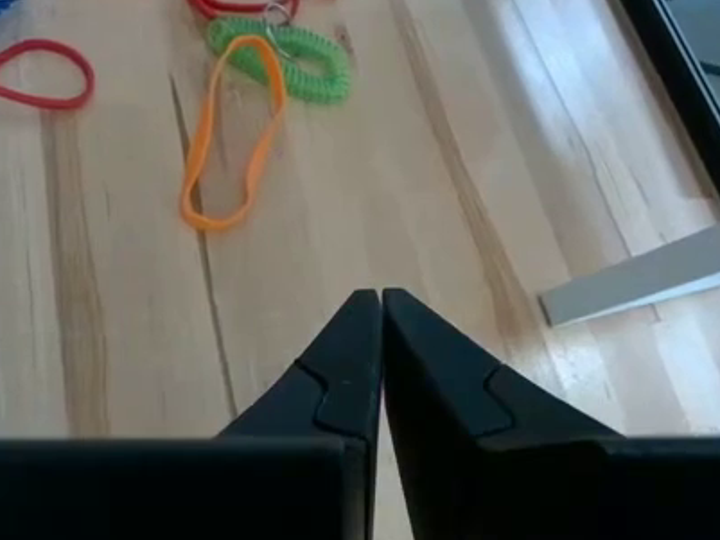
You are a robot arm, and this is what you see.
- 4 cm of clearance, enough for the orange strip seen at x=201, y=223? Answer yes or no.
- yes
